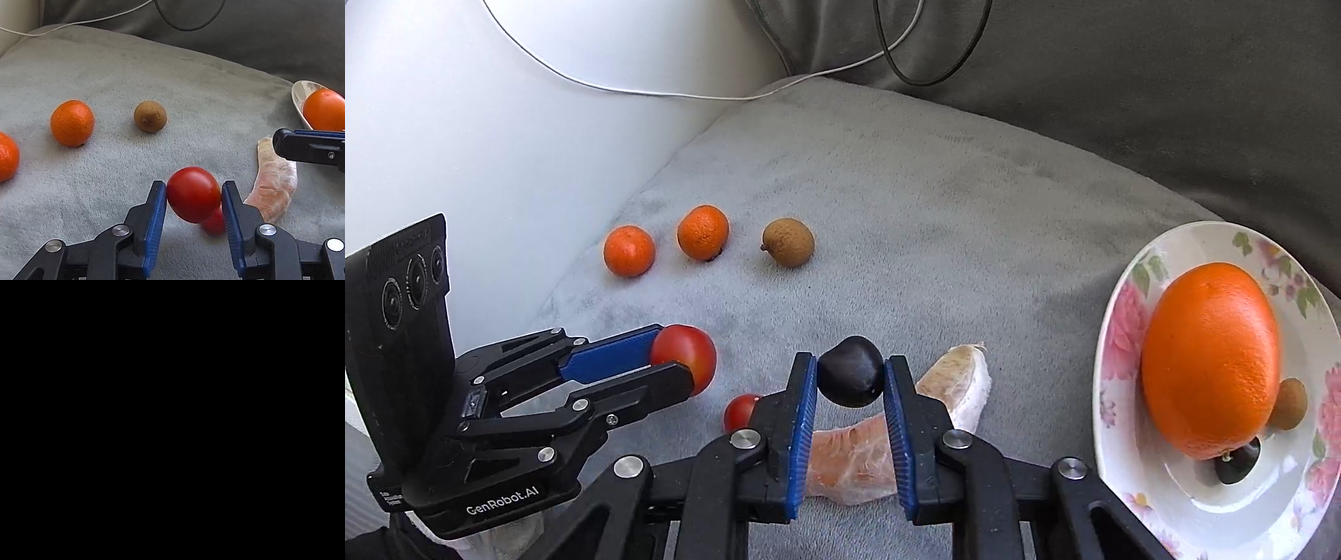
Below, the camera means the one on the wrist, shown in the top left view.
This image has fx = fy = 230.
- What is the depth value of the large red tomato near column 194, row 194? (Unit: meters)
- 0.116 m.
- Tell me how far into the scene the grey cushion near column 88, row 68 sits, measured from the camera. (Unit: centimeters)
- 23.5 cm.
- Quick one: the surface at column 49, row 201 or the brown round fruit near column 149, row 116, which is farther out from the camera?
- The brown round fruit near column 149, row 116.
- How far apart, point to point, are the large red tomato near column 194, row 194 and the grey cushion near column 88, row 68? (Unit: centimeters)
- 19.3 cm.
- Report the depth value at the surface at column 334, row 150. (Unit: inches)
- 4.5 in.
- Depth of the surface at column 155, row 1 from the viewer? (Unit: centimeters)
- 27.1 cm.
